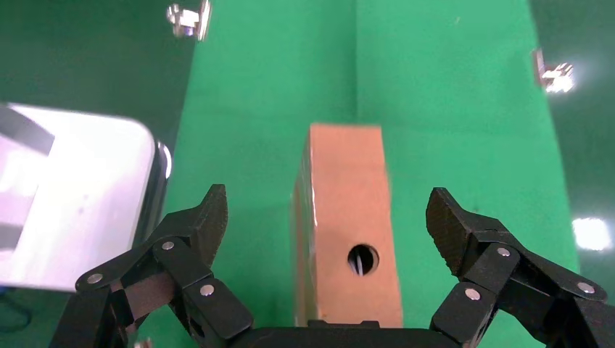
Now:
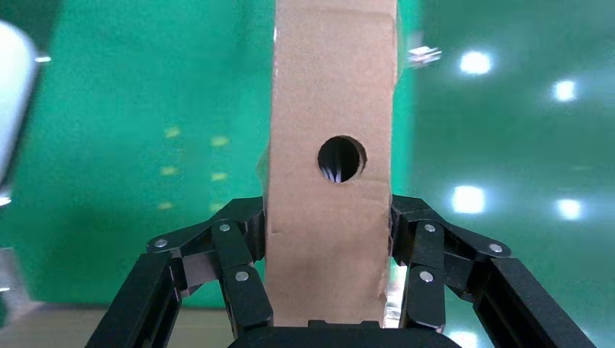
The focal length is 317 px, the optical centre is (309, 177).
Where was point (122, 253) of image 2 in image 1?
hidden
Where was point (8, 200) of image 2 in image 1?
hidden
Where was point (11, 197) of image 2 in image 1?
hidden
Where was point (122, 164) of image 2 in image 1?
[254, 231]
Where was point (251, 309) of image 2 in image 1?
on the gripper
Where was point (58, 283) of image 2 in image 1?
out of view
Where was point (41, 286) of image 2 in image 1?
out of view
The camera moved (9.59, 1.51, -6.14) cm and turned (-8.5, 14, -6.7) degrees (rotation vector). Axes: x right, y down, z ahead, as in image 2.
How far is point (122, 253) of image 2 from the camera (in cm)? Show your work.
Same point in image 1: hidden, so can't triangulate
Depth ≈ 45.3 cm
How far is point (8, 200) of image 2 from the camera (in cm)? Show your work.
Same point in image 1: hidden, so can't triangulate
Depth ≈ 42.3 cm
